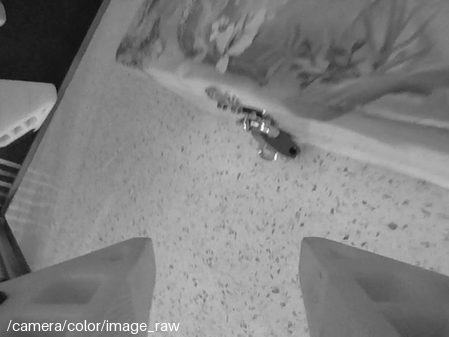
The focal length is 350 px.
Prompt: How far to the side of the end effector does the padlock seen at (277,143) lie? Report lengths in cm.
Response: right 2.9 cm

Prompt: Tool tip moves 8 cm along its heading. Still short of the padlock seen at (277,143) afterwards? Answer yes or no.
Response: yes

